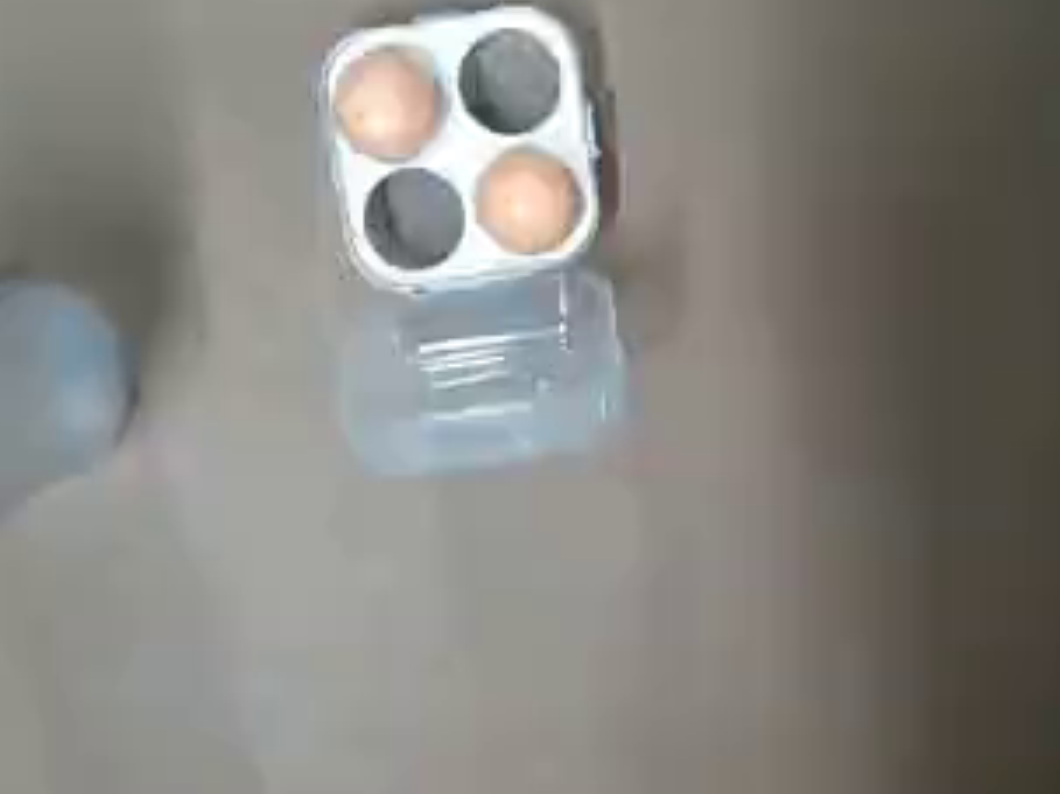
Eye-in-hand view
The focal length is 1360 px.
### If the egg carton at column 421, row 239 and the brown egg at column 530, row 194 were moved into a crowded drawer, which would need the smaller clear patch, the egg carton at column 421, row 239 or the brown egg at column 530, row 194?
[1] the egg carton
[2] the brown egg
[2] the brown egg

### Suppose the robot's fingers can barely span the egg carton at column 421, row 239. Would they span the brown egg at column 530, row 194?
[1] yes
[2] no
[1] yes

